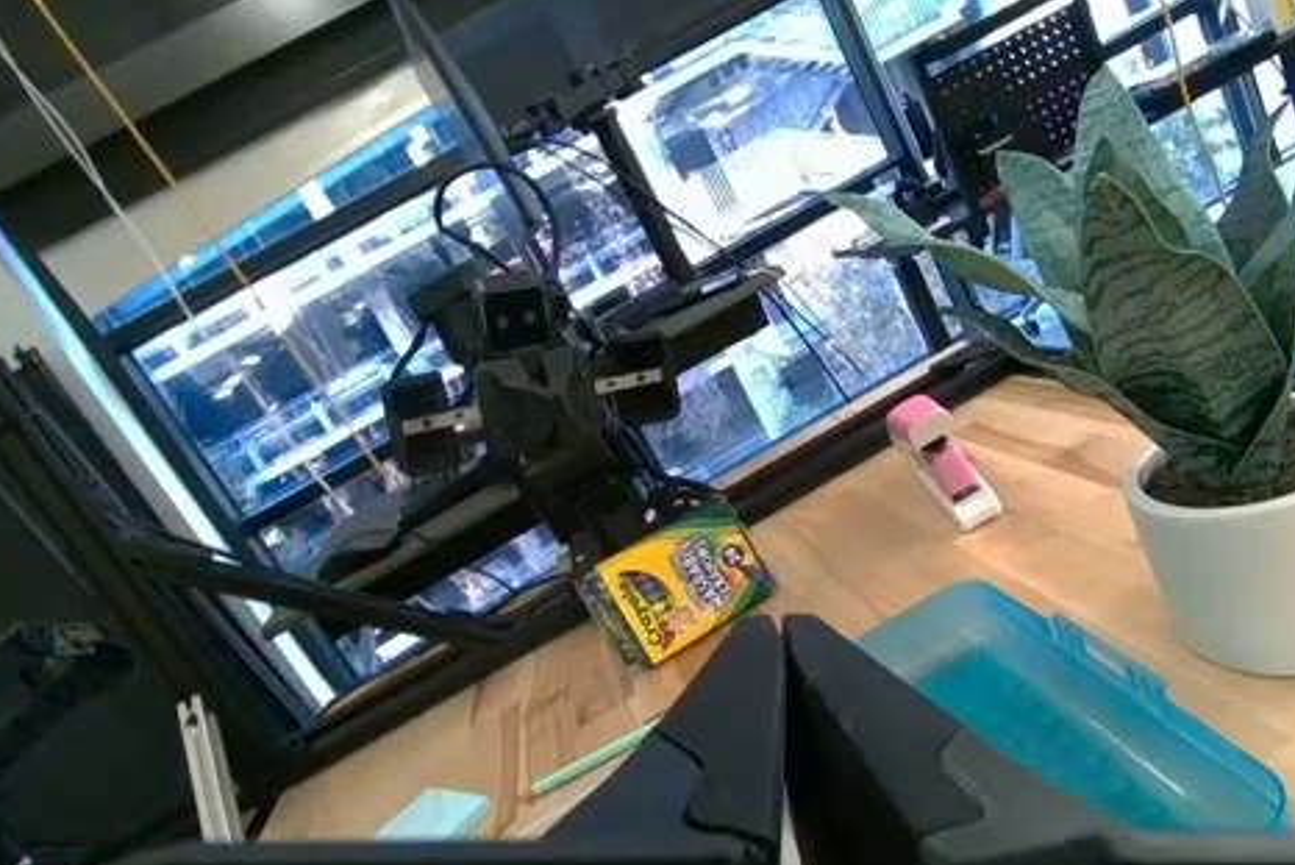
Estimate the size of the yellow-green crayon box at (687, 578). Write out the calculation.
Physical size ≈ 12.1 cm
Endpoints: (603, 627), (750, 543)
Size in pixels = √((750 - 603)² + (627 - 543)²) = 169 px
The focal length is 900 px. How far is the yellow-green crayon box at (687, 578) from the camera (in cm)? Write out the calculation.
Depth = focal length · physical size / size in pixels = 900 · 12.1 / 169 = 64.4 cm
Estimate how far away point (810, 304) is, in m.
3.454
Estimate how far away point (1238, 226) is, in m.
0.341
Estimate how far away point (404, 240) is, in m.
3.193
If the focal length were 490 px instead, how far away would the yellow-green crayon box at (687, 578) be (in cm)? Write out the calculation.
Depth = focal length · physical size / size in pixels = 490 · 12.1 / 169 = 35.1 cm
